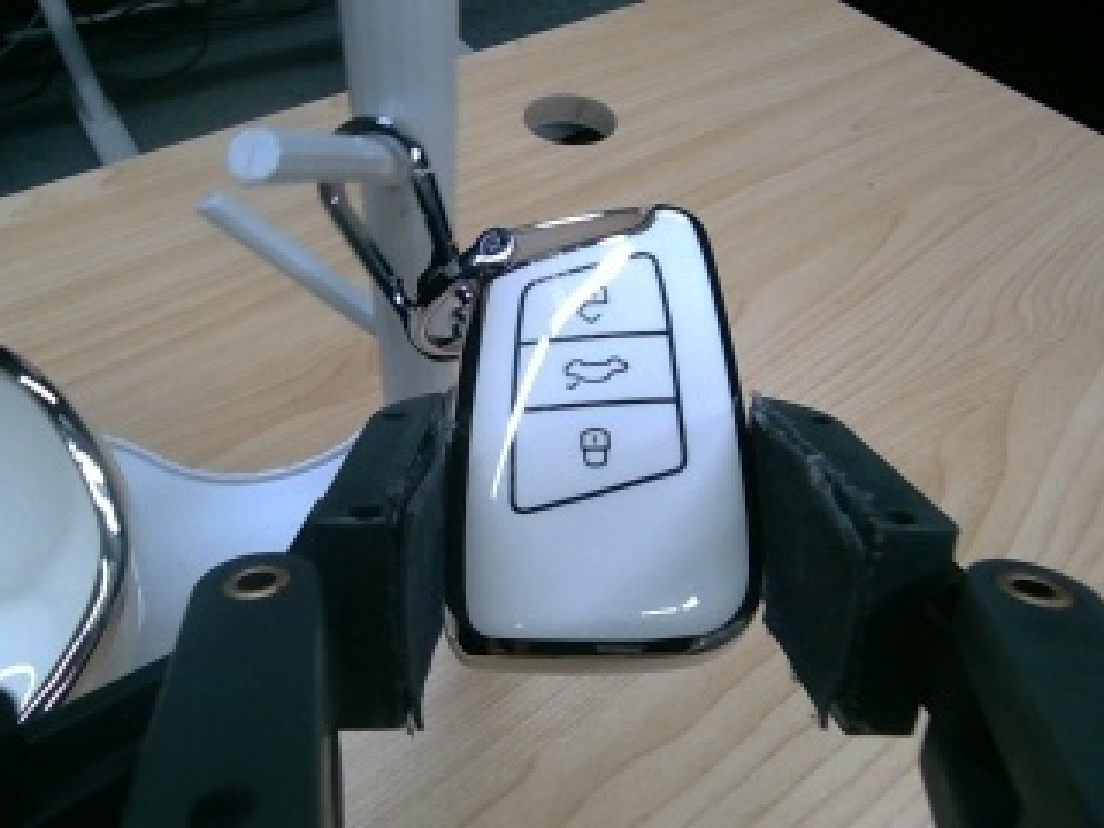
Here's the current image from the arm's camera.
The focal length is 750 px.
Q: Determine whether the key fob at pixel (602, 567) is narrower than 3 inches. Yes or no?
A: yes
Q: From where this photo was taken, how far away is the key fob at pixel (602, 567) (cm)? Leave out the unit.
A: 9
